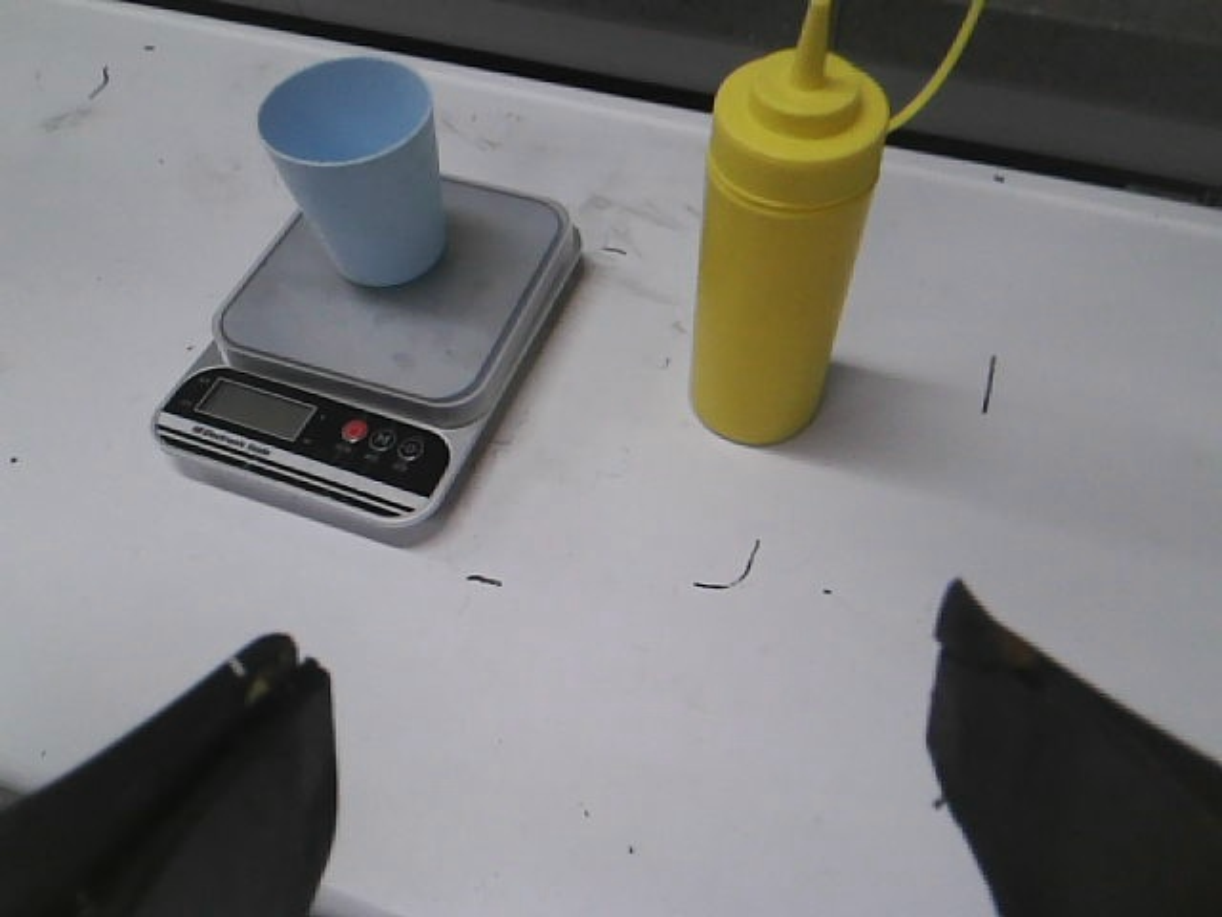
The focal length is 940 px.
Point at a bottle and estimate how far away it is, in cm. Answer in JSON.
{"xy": [772, 266], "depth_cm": 35.1}
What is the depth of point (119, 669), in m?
0.390
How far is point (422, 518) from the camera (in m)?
0.405
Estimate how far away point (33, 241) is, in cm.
54.4
